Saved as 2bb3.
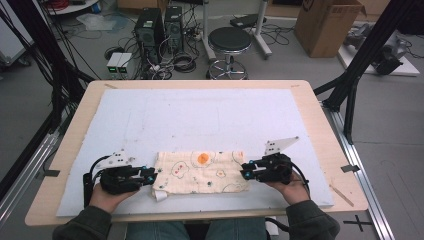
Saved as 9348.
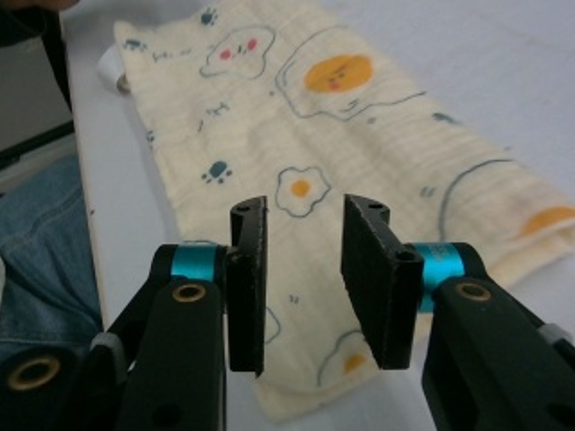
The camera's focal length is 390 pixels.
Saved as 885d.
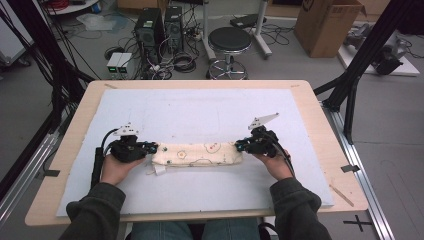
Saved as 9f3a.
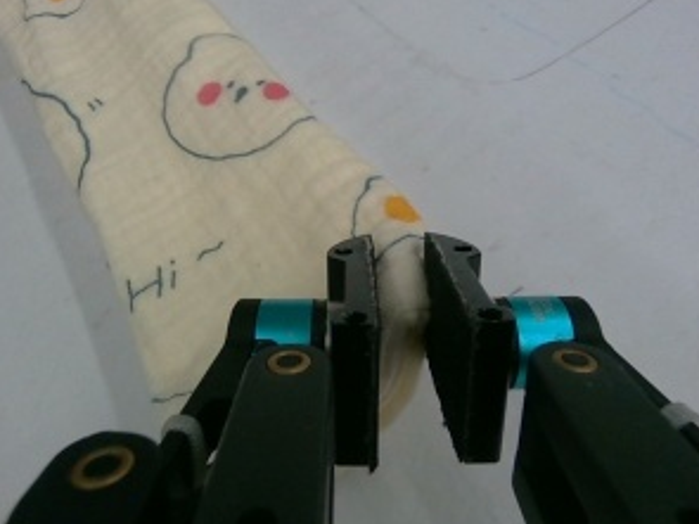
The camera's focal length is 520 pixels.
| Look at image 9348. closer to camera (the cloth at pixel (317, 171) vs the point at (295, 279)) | The point at (295, 279) |
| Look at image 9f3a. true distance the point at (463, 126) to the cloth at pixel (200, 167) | 8.6 cm |
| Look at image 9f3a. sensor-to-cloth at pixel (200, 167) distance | 15.8 cm |
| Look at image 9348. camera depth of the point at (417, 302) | 7.7 cm |
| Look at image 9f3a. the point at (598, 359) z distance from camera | 6.8 cm |
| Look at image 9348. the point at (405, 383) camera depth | 13.4 cm |
